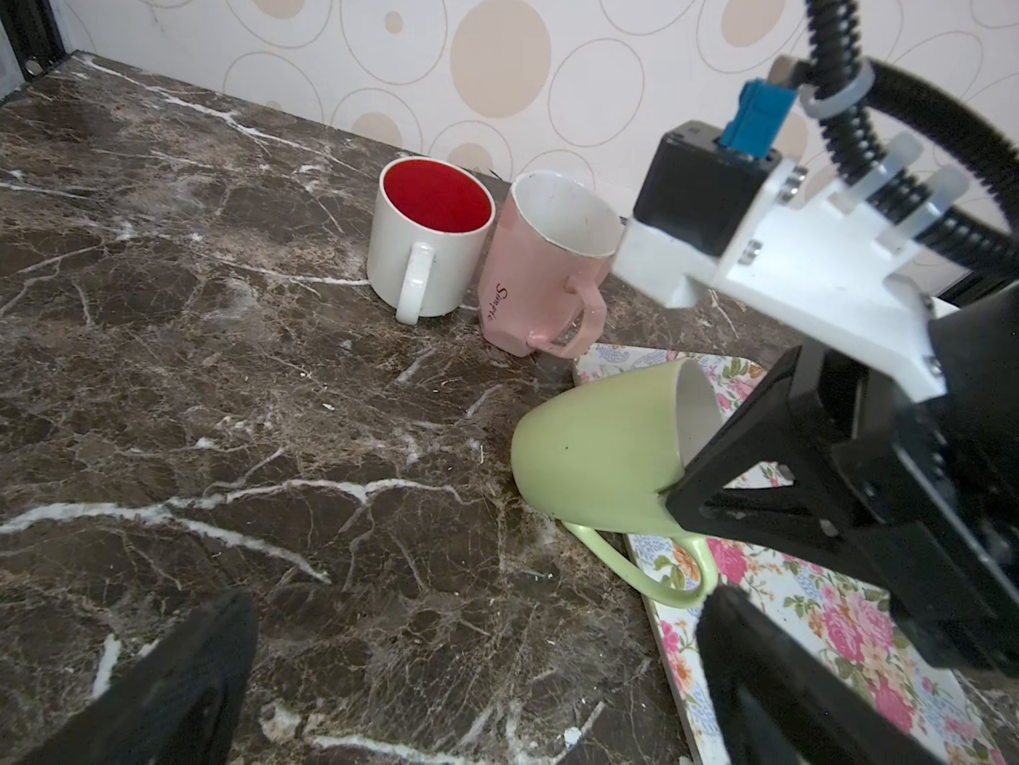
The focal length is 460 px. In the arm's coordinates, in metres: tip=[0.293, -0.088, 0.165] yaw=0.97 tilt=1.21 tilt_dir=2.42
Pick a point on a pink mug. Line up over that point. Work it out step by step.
Pink mug: at (527, 319)
Spot straight below the gripper: (369, 708)
Gap right in the picture ≈ 0.068 m
Gap up in the picture ≈ 0.198 m
Picture right, in the arm's axes = (cos(yaw), sin(yaw)) = (cos(0.97), sin(0.97)) = (0.565, 0.825)
Picture up, in the arm's axes = (-sin(yaw), cos(yaw)) = (-0.825, 0.565)
Move = gap right × picture right + gap up × picture up = 0.068 × (0.565, 0.825) + 0.198 × (-0.825, 0.565) = (-0.125, 0.168) m
New position = tip + move = (0.293, -0.088) + (-0.125, 0.168) = (0.168, 0.080) m
Distance to move = √((-0.125)² + 0.168²) = 0.209 m
Lined up before moving (within 0.02 m)? 0.209 ≥ 0.02, so no
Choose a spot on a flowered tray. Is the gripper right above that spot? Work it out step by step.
Flowered tray: at (834, 610)
Spot straight below the gripper: (369, 708)
Gap right in the picture ≈ 0.306 m
Gap up in the picture ≈ 0.059 m
Picture right, in the arm's axes = (cos(yaw), sin(yaw)) = (cos(0.97), sin(0.97)) = (0.565, 0.825)
Picture up, in the arm's axes = (-sin(yaw), cos(yaw)) = (-0.825, 0.565)
Move = gap right × picture right + gap up × picture up = 0.306 × (0.565, 0.825) + 0.059 × (-0.825, 0.565) = (0.124, 0.286) m
New position = tip + move = (0.293, -0.088) + (0.124, 0.286) = (0.417, 0.198) m
Distance to move = √(0.124² + 0.286²) = 0.312 m
Lined up (within 0.02 m)? 0.312 ≥ 0.02, so no
